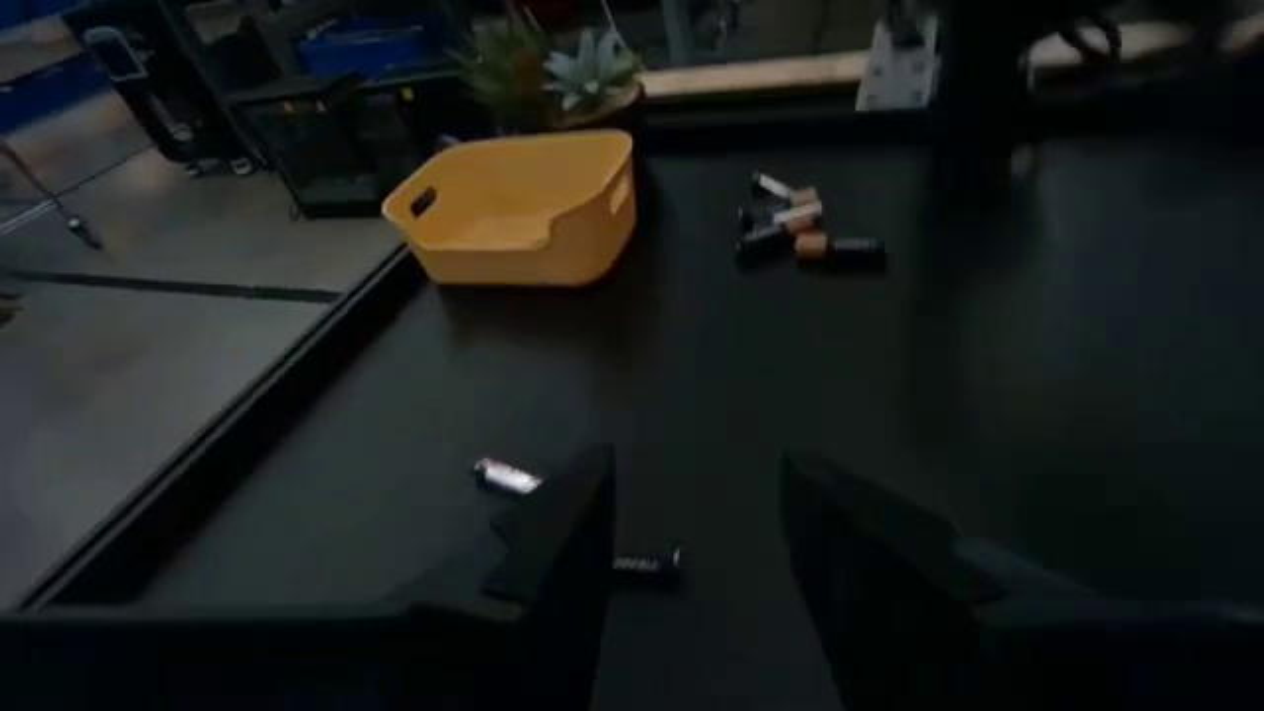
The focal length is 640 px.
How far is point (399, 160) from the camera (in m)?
2.471
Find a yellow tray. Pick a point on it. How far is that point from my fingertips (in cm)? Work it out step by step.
Where the fingertips would meet: at (695, 473), depth: about 11.0 cm
Yellow tray: at (510, 210), depth: about 47.1 cm
Forward = object depth - fingertip depth = 47.1 - 11.0 = 36.1 cm
Right of the fingertips: about -10.3 cm
Down from the fingertips: about -13.0 cm
Distance = sqrt(forward^2 + right^2 + down^2) = sqrt(36.1^2 + (-10.3)^2 + (-13.0)^2) = 39.7 cm
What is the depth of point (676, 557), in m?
0.234
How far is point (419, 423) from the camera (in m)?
0.335
